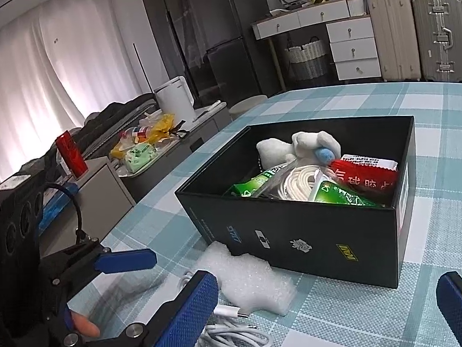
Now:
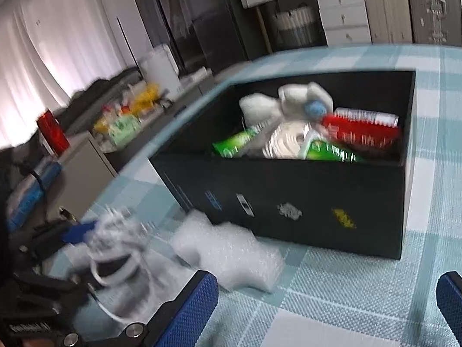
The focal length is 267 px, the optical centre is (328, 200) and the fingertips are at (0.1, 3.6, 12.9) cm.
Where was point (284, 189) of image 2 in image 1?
[297, 226]
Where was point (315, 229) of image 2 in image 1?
[323, 262]
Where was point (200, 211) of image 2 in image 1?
[221, 243]
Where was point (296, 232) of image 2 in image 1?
[307, 264]
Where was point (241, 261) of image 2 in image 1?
[259, 288]
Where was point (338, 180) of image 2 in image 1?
[343, 220]
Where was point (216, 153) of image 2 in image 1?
[236, 193]
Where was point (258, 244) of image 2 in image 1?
[273, 273]
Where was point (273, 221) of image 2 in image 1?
[286, 254]
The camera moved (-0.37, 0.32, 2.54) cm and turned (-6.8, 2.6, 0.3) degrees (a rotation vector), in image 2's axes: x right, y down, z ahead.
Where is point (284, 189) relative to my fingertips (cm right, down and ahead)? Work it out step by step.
Same point in image 1: (297, 226)
Lens distortion: small
Without the rotation = (297, 226) rotated by (6.8, -2.6, -0.3) degrees = (285, 194)
Parallax in y = 194 - 189 = 5 px, too small to triangulate
Estimated depth ≈ 13.9 cm
Right of the camera = (x - centre x) * depth / focal length = (284 - 328) * 13.9 / 267 = -2.3 cm
Down from the camera = (y - centre y) * depth / focal length = (189 - 200) * 13.9 / 267 = -0.6 cm
From the fingertips = (right, down, depth) - fingertips = (-2.3, -0.6, 13.9) - (0.1, 3.6, 12.9) = (-2.4, -4.2, 1.0) cm
Would the fingertips close on that exact spot? no
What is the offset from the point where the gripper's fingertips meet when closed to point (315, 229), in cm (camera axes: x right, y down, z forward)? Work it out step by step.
Same point in image 1: (323, 262)
Lens distortion: small
Without the rotation = (323, 262) rotated by (6.8, -2.6, -0.3) degrees = (311, 229)
Parallax in x = 311 - 315 = -4 px, too small to triangulate
Estimated depth ≈ 15.8 cm
Right of the camera = (x - centre x) * depth / focal length = (315 - 328) * 15.8 / 267 = -0.8 cm
Down from the camera = (y - centre y) * depth / focal length = (229 - 200) * 15.8 / 267 = 1.7 cm
From the fingertips = (right, down, depth) - fingertips = (-0.8, 1.7, 15.8) - (0.1, 3.6, 12.9) = (-0.9, -1.9, 2.9) cm
Would the fingertips close on that exact spot? no
